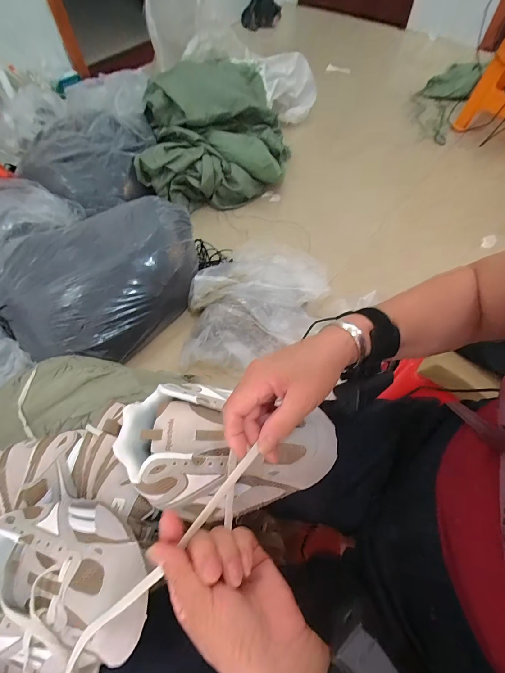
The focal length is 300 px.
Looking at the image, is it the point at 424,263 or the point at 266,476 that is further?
the point at 424,263

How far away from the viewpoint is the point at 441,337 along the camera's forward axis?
0.310 meters

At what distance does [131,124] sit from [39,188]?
0.354 metres

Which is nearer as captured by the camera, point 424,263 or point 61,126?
point 61,126

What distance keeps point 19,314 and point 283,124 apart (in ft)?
4.255

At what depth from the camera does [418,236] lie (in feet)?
4.735

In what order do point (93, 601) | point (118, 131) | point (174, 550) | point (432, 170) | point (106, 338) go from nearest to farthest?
point (174, 550) → point (93, 601) → point (106, 338) → point (118, 131) → point (432, 170)

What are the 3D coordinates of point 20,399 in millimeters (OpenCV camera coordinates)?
(-441, 124, 564)

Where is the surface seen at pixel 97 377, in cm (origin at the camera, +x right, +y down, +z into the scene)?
(-30.3, 8.7, 58.7)

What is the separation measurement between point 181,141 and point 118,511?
3.764 feet

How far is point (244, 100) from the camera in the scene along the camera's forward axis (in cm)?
118.7

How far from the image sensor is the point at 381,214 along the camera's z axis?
1.378 metres

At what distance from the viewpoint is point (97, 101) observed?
1107mm

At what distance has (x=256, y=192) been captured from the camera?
1.207 metres

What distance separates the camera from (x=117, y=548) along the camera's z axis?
0.942ft

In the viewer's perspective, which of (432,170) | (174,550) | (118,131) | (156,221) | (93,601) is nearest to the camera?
(174,550)

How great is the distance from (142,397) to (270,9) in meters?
2.590

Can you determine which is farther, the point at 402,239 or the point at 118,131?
the point at 402,239

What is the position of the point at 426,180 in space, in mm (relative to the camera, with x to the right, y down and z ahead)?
(751, -654, 1394)

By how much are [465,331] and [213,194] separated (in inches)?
41.08

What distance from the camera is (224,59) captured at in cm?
129.0

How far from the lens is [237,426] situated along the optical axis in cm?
24.8

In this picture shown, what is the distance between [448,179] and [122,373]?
5.157ft
